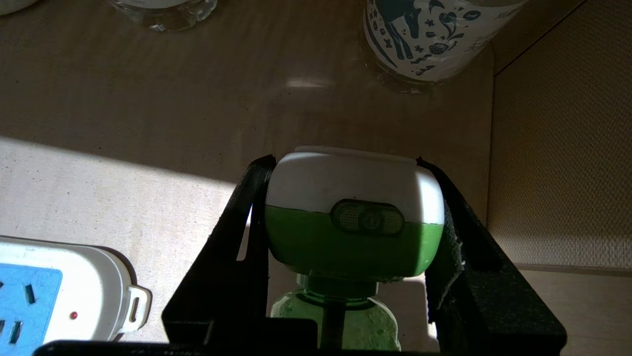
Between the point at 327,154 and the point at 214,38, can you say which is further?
the point at 214,38

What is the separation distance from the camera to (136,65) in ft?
0.612

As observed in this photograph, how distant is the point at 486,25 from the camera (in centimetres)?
13.7

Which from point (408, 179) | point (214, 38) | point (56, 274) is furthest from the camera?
point (214, 38)

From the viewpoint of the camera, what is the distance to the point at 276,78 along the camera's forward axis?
0.194m

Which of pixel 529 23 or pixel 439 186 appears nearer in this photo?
pixel 439 186

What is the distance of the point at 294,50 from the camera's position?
20.0cm

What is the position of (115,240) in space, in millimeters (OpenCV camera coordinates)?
(-105, 31, 163)

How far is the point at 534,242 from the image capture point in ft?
0.498

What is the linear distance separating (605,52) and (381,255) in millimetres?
138

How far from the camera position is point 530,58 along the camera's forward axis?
181 mm

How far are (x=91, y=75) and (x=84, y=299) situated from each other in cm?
12.6

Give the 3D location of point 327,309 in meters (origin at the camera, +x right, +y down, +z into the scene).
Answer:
(0.003, 0.037, 0.091)

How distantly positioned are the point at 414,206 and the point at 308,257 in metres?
0.032

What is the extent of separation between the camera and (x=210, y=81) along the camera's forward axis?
18.9cm

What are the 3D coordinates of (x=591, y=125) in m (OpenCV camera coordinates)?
(0.116, -0.023, 0.133)

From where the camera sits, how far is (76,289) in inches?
5.14

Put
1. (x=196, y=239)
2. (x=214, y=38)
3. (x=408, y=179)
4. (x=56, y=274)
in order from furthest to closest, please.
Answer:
(x=214, y=38) > (x=196, y=239) > (x=56, y=274) > (x=408, y=179)

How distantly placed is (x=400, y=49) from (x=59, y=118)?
0.618ft

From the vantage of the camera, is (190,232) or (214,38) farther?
(214,38)

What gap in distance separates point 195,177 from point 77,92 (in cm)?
8.4

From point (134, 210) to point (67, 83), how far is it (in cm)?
8.5

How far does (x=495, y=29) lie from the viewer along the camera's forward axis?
0.144 meters
